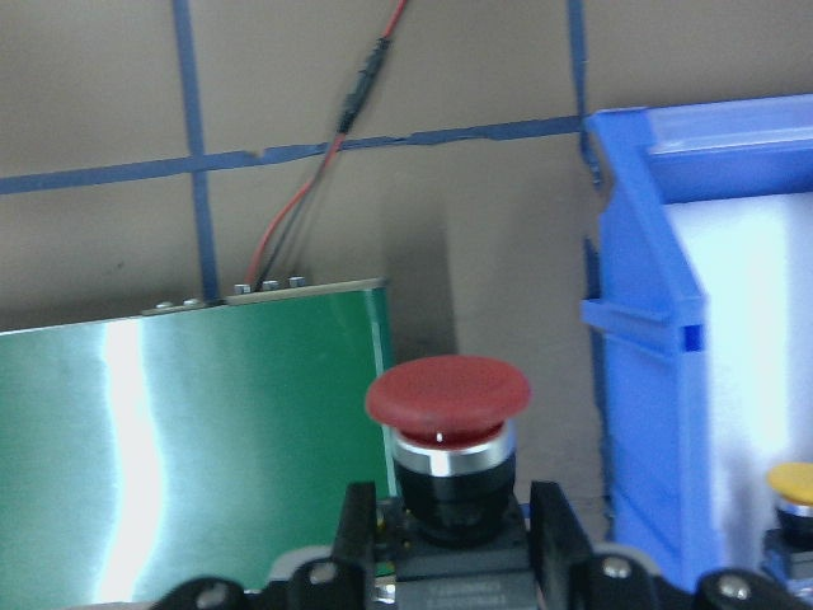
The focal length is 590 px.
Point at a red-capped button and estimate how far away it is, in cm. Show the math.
Pixel: (438, 399)
Edge pixels: (366, 399), (529, 399)
Size in the image = 529 - 366 = 163 px
Real size: about 3.9 cm
Depth = focal length * real size / size in the image = 590 * 3.9 / 163 = 14.1 cm
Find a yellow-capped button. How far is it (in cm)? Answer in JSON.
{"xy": [792, 477], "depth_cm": 32.7}
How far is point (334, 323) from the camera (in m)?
0.301
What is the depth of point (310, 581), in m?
0.109
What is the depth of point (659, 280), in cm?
24.7
